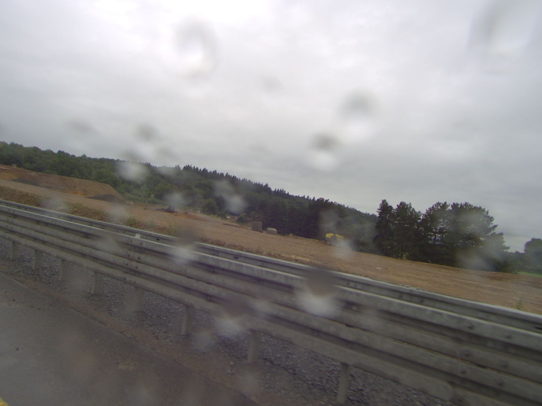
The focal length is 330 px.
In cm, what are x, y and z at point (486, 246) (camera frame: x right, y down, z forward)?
(4524, 890, 7315)

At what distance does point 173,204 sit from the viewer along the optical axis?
136 feet

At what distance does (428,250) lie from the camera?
2894 inches

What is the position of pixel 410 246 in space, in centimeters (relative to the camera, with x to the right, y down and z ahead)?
(2938, 890, 7242)

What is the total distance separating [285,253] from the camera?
12.6 m

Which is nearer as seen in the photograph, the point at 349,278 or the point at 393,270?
the point at 349,278

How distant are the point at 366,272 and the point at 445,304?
3.41 meters

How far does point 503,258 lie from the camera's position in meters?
65.0

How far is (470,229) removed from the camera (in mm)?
68305

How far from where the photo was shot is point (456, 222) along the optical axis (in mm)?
76658

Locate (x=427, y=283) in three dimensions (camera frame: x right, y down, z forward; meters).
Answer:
(5.21, 2.60, 11.45)

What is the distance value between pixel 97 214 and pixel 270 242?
31.8 feet

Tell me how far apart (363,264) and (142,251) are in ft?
36.5

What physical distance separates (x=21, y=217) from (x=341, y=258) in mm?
11735

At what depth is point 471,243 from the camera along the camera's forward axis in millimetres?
66826

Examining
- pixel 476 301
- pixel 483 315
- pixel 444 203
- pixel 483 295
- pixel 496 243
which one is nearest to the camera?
pixel 483 315

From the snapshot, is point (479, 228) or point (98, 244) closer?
point (98, 244)

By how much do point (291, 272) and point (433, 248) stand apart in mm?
74651

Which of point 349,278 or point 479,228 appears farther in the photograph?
point 479,228

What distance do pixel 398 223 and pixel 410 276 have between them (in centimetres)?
7330

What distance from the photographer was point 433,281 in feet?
40.5

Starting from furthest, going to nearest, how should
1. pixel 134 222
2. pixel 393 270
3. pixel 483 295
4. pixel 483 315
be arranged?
pixel 134 222 > pixel 393 270 > pixel 483 295 > pixel 483 315

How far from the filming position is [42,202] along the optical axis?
21.3 metres
